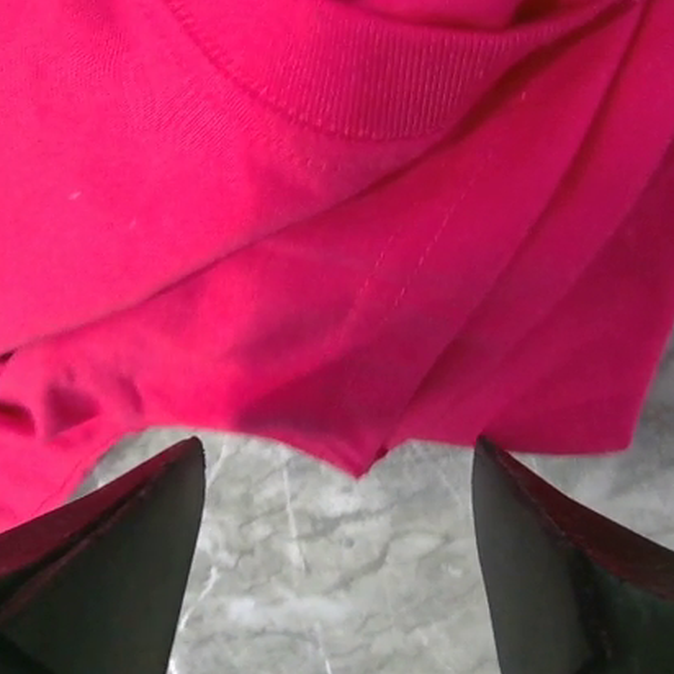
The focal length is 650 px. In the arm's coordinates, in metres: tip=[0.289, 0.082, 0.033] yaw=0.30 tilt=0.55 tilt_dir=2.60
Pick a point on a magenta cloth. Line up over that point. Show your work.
Magenta cloth: at (339, 223)
Where the gripper would land: (344, 445)
Error right in the image ≈ 0.003 m
Error up in the image ≈ 0.054 m
Image right, in the arm's axes = (cos(yaw), sin(yaw)) = (cos(0.30), sin(0.30)) = (0.955, 0.296)
Image up, in the arm's axes = (-sin(yaw), cos(yaw)) = (-0.296, 0.955)
Move = error right · image right + error up · image up = 0.003 · (0.955, 0.296) + 0.054 · (-0.296, 0.955) = (-0.013, 0.052) m
New position = tip + move = (0.289, 0.082) + (-0.013, 0.052) = (0.276, 0.134) m
Length of the move = √((-0.013)² + 0.052²) = 0.054 m
Lined up before moving (within 0.02 m)? 0.054 ≥ 0.02, so no
